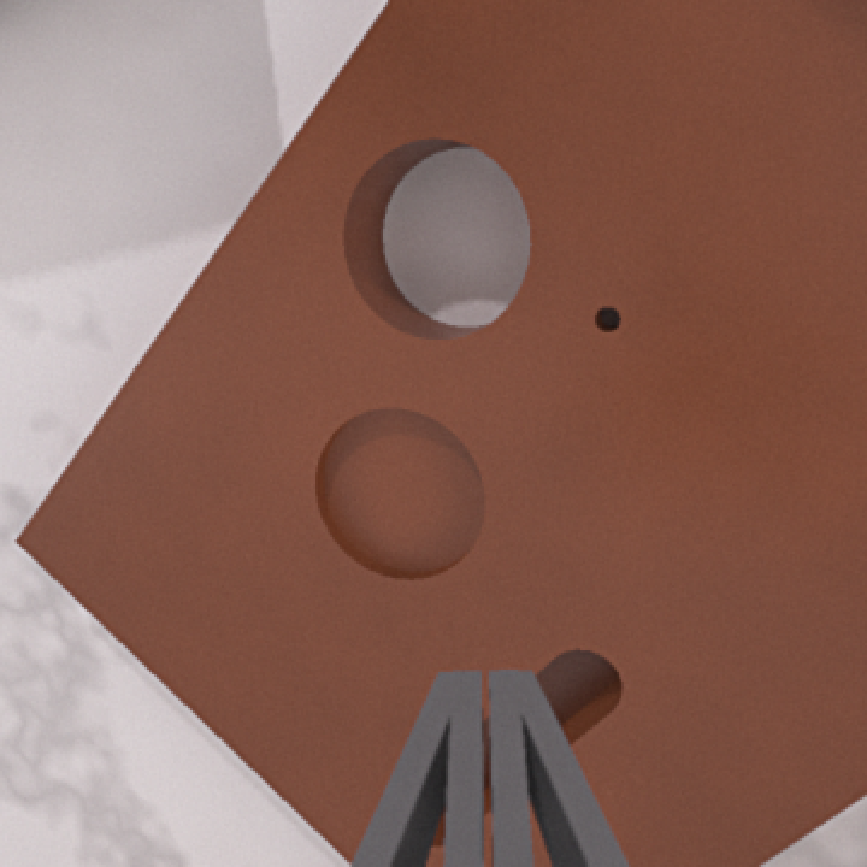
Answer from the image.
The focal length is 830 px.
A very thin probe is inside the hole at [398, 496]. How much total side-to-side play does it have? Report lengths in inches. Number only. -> 1.2
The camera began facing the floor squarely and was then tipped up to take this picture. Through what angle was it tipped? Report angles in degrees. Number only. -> 23
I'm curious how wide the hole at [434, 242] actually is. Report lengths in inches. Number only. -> 1.2
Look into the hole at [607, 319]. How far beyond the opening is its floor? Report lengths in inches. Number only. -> 0.3
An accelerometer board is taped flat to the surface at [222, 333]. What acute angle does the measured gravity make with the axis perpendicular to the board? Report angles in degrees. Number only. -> 0
